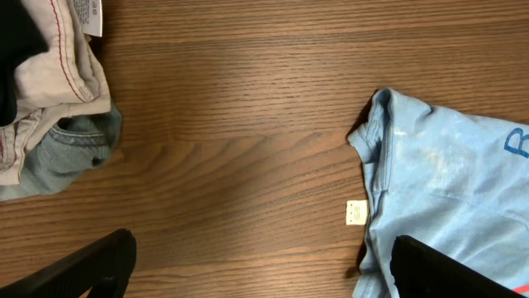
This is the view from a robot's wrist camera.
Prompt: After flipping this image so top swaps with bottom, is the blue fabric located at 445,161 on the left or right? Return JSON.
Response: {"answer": "right"}

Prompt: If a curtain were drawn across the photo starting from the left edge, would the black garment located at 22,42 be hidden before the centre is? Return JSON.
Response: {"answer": "yes"}

